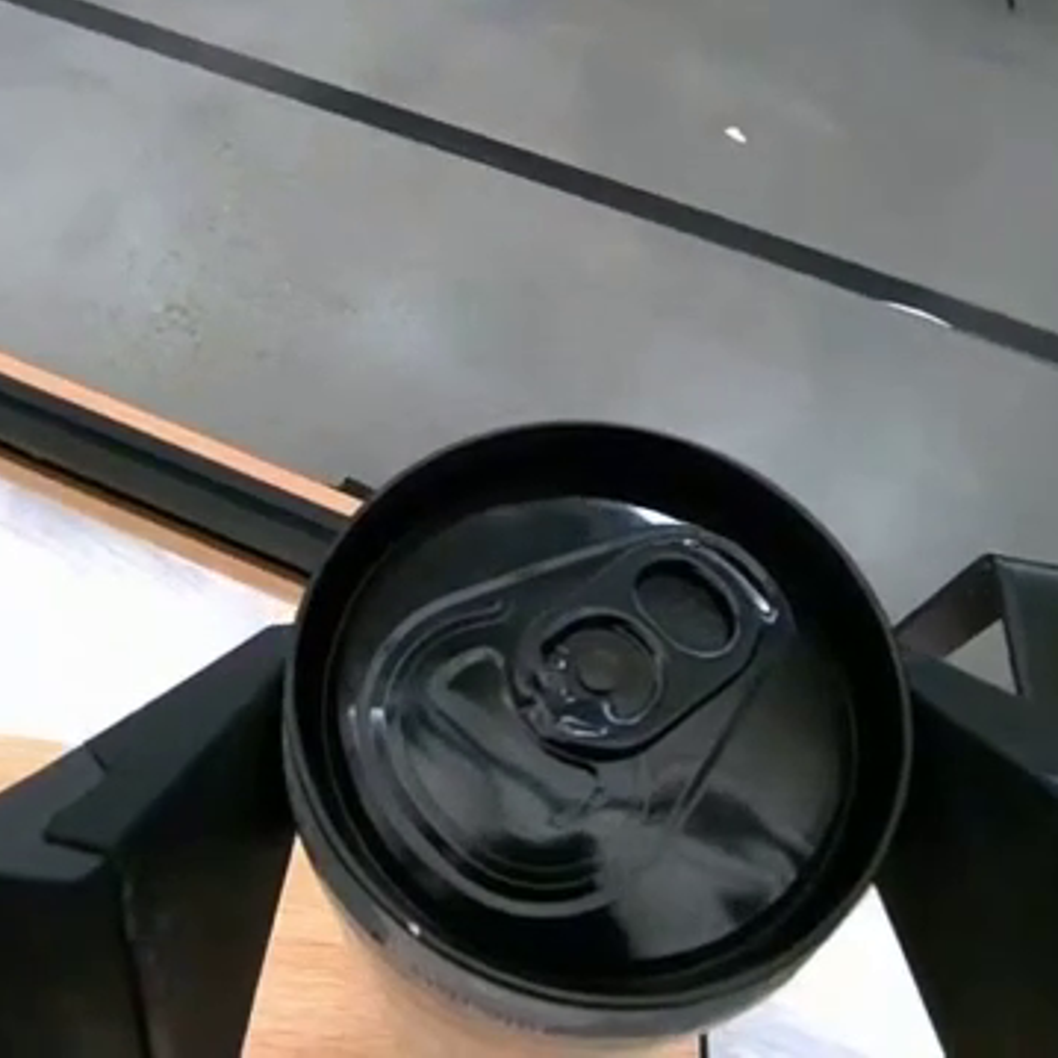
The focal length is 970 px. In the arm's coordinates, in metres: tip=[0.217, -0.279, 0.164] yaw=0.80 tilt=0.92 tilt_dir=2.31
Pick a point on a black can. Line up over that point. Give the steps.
Black can: at (593, 705)
Going straight down, the gripper lands at: (576, 693)
Error right in the image: about -0.002 m
Error up in the image: about -0.010 m
Image right, in the arm's axes = (cos(yaw), sin(yaw)) = (cos(0.80), sin(0.80)) = (0.697, 0.717)
Image up, in the arm's axes = (-sin(yaw), cos(yaw)) = (-0.717, 0.697)
Move = error right * image right + error up * image up = -0.002 * (0.697, 0.717) + (-0.010) * (-0.717, 0.697) = (0.006, -0.008) m
Goal = tip + move = (0.217, -0.279) + (0.006, -0.008) = (0.223, -0.287) m
Distance to move = sqrt(0.006^2 + (-0.008)^2) = 0.010 m
Lined up to begin with (within 0.02 m)? 0.010 < 0.02, so yes
